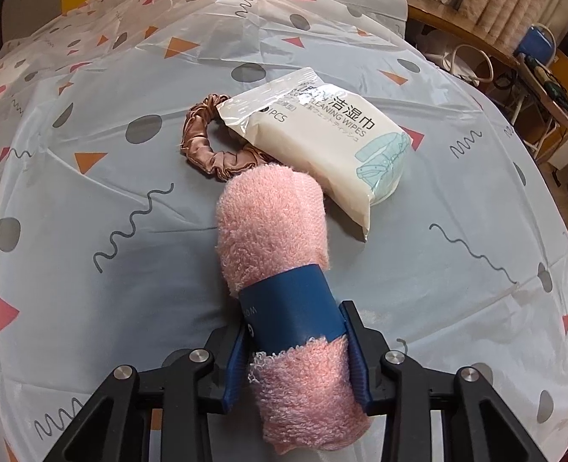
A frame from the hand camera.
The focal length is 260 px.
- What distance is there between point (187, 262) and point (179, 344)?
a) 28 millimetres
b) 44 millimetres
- b
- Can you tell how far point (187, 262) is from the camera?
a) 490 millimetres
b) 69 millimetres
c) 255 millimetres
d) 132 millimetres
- d
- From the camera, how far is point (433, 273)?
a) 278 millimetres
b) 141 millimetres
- b
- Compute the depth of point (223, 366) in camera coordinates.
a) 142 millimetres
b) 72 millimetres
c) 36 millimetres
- b
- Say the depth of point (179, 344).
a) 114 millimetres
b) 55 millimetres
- a
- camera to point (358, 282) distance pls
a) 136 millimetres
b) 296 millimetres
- a
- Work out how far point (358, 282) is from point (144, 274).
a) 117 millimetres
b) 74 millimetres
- a
